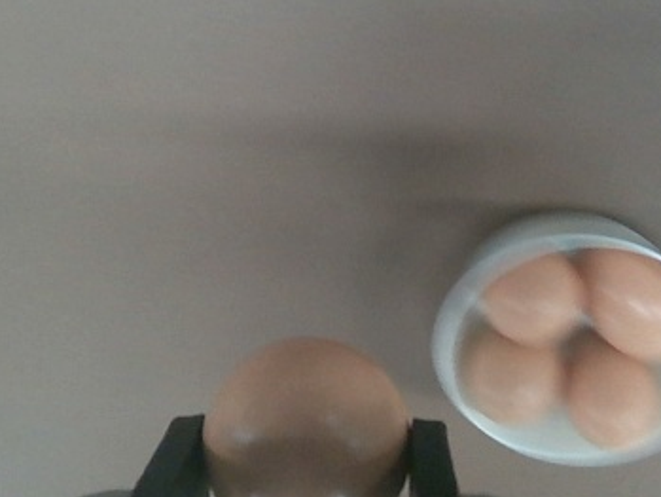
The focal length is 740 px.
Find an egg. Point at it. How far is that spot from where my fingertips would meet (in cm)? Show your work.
Where the fingertips would meet: at (312, 463), depth ≈ 16.4 cm
Egg: at (307, 442), depth ≈ 13.7 cm
Ahead = object depth - fingertip depth = 13.7 - 16.4 = -2.7 cm
Right of the fingertips ≈ 0.1 cm
Down from the fingertips ≈ -1.4 cm
Straight-line distance = √(ahead² + right² + down²) = √((-2.7)² + 0.1² + (-1.4)²) = 3.0 cm
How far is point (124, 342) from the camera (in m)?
0.408
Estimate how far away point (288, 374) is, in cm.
14.5
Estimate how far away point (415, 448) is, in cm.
14.1
